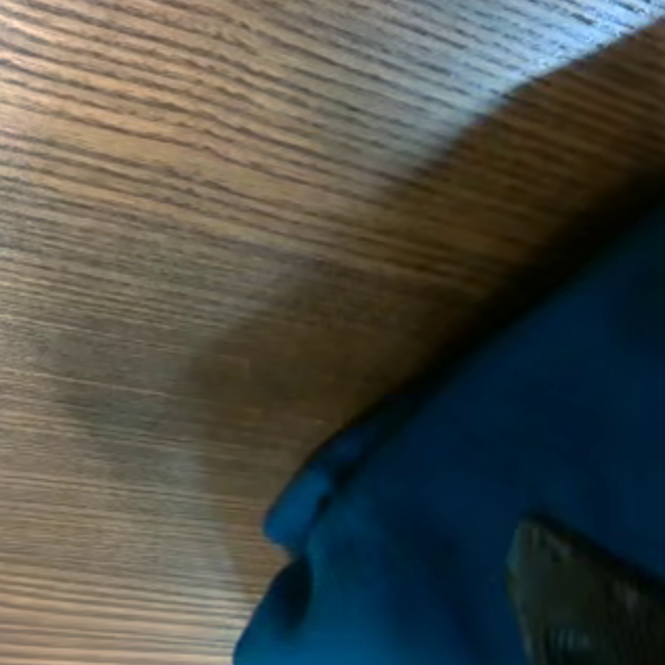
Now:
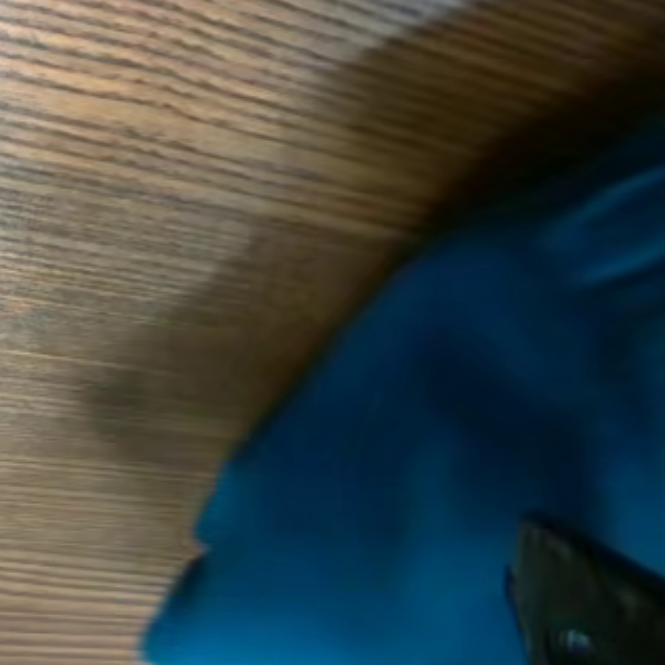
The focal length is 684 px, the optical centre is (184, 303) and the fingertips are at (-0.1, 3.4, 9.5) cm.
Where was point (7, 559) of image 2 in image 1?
[11, 573]
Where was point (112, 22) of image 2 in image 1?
[160, 68]
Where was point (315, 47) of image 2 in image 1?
[350, 99]
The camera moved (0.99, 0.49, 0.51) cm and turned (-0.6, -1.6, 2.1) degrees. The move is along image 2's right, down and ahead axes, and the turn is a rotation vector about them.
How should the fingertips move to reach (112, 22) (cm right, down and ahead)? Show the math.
Match in image 1: (160, 68)
Lens distortion: small
Corrected for the turn = (160, 68) rotated by (0.6, 1.6, -2.1) degrees = (170, 61)
Shift in x = 170 - 112 = 58 px
Pixels from centre = 170 - 184 = -14 px
Depth = (focal length * move right - pixels from centre * move ahead) / shift = (684 * 0.99 - (-14) * 0.51) / 58 = (677.16 - (-7.14)) / 58 = 684.3 / 58 = 11.8 cm
Right of the camera = (x - centre x) * depth / focal length = (112 - 184) * 11.8 / 684 = -1.2 cm
Down from the camera = (y - centre y) * depth / focal length = (22 - 303) * 11.8 / 684 = -4.8 cm
Offset = (right, down, depth) - fingertips = (-1.2, -4.8, 11.8) - (-0.1, 3.4, 9.5) = (-1.1, -8.2, 2.3) cm
Would the fingertips close on that exact spot? no
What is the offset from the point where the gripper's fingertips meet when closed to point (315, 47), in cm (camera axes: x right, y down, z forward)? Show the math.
Match in image 1: (350, 99)
Lens distortion: small
Corrected for the turn = (350, 99) rotated by (0.6, 1.6, -2.1) degrees = (363, 83)
Shift in x = 363 - 315 = 48 px
Pixels from centre = 363 - 184 = 179 px
Depth = (focal length * move right - pixels from centre * move ahead) / shift = (684 * 0.99 - 179 * 0.51) / 48 = (677.16 - 91.29) / 48 = 585.87 / 48 = 12.2 cm
Right of the camera = (x - centre x) * depth / focal length = (315 - 184) * 12.2 / 684 = 2.3 cm
Down from the camera = (y - centre y) * depth / focal length = (47 - 303) * 12.2 / 684 = -4.6 cm
Offset = (right, down, depth) - fingertips = (2.3, -4.6, 12.2) - (-0.1, 3.4, 9.5) = (2.4, -8.0, 2.7) cm
Would the fingertips close on that exact spot? no
